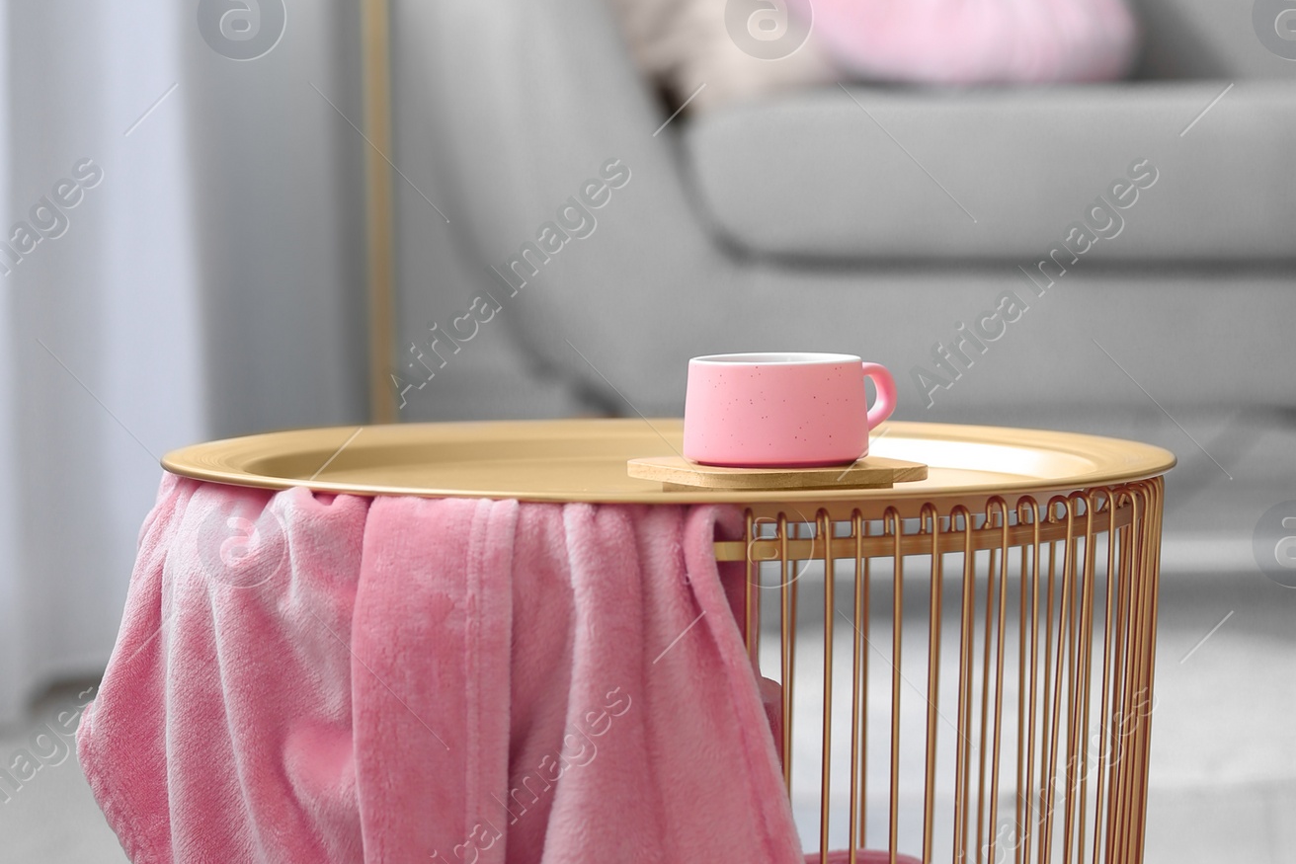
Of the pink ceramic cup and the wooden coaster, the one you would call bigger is the wooden coaster.
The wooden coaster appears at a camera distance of five feet.
